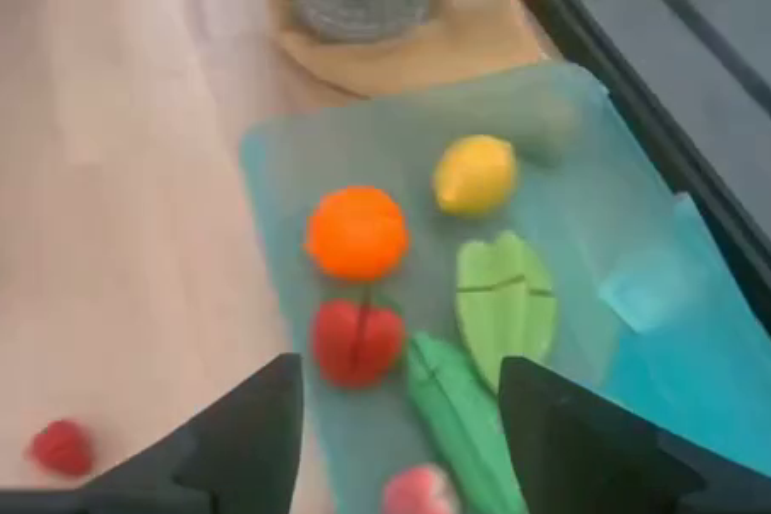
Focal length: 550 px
If a scanner swept across the photo starting from its right edge, which would it reach first, the orange fruit near [356, 232] or the lemon?
[a] the lemon
[b] the orange fruit
-> a
A tight bounding box around the lemon must grow to also include the orange fruit near [356, 232]. Which side edge has to be pushed outward, the left or right one?
[a] right
[b] left
-> b
